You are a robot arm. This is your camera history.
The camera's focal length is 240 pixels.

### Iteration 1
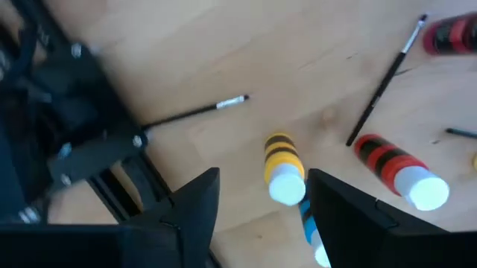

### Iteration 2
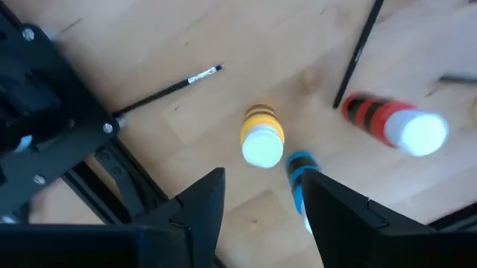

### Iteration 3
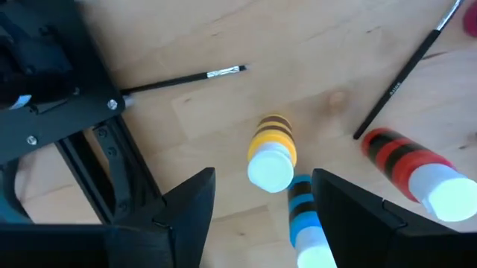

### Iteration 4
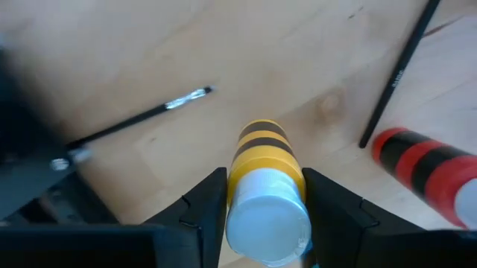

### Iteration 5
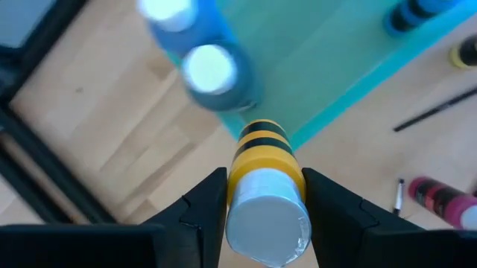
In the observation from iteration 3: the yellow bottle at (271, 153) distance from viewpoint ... 0.141 m
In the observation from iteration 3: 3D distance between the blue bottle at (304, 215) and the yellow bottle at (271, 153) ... 0.072 m
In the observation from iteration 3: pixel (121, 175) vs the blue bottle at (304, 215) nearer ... the blue bottle at (304, 215)
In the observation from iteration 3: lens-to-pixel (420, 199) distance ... 0.140 m
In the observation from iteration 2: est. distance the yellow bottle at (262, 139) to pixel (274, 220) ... 0.166 m
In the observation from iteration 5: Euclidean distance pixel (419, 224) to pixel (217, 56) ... 0.312 m
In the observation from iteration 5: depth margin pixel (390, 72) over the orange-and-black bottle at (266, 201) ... 0.199 m
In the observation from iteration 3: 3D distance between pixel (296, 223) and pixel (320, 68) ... 0.133 m
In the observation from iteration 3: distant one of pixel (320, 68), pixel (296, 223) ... pixel (320, 68)
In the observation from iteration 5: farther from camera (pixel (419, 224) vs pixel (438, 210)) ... pixel (419, 224)
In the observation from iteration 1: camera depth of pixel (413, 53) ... 0.234 m
